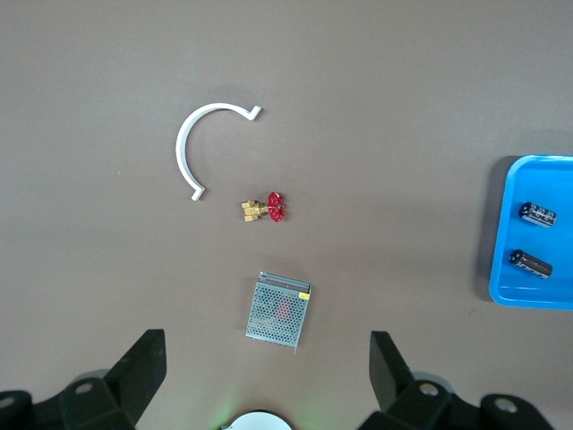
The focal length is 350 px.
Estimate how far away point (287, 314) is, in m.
0.633
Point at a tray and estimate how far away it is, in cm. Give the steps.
Location: (540, 179)
Edge pixels: (530, 155), (530, 306)
Size in the image = 306 - 155 = 151 px
Physical size ≈ 26.3 cm
Depth = focal length * physical size / size in the image = 350 * 26.3 / 151 = 61.0 cm
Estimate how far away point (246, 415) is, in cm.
71.2
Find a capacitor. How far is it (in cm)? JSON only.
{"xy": [520, 259], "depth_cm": 59.1}
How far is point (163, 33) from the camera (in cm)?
58.8
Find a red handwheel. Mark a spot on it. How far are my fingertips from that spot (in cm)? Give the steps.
Where the fingertips would meet: at (267, 350), depth ≈ 16.4 cm
Red handwheel: at (277, 210), depth ≈ 59.2 cm
Forward = object depth - fingertip depth = 59.2 - 16.4 = 42.8 cm
Right of the fingertips ≈ -0.9 cm
Down from the fingertips ≈ -7.6 cm
Distance = sqrt(forward^2 + right^2 + down^2) = sqrt(42.8^2 + (-0.9)^2 + (-7.6)^2) = 43.5 cm
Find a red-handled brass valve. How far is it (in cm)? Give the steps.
Location: (253, 210)
Edge pixels: (242, 206), (285, 206)
Size in the image = 285 - 242 = 43 px
Physical size ≈ 7.6 cm
Depth = focal length * physical size / size in the image = 350 * 7.6 / 43 = 61.9 cm
